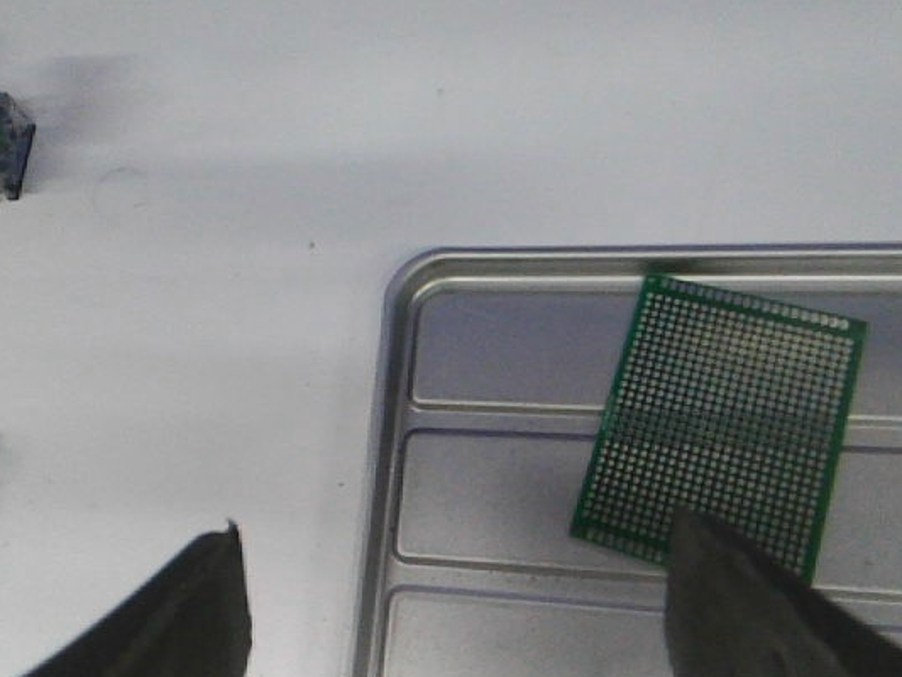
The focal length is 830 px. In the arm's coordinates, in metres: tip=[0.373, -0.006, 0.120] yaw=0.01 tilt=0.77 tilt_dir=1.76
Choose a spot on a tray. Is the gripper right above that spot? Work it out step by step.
Tray: pixel (510, 659)
Spot straight below the gripper: (537, 638)
Error right in the image ≈ -0.007 m
Error up in the image ≈ -0.005 m
Image right, in the arm's axes = (cos(yaw), sin(yaw)) = (cos(0.01), sin(0.01)) = (1.000, 0.010)
Image up, in the arm's axes = (-sin(yaw), cos(yaw)) = (-0.010, 1.000)
Move = error right · image right + error up · image up = -0.007 · (1.000, 0.010) + (-0.005) · (-0.010, 1.000) = (-0.007, -0.005) m
Goal = tip + move = (0.373, -0.006) + (-0.007, -0.005) = (0.366, -0.011) m
Distance to move = √((-0.007)² + (-0.005)²) = 0.009 m
Lined up (within 0.02 m)? 0.009 < 0.02, so yes
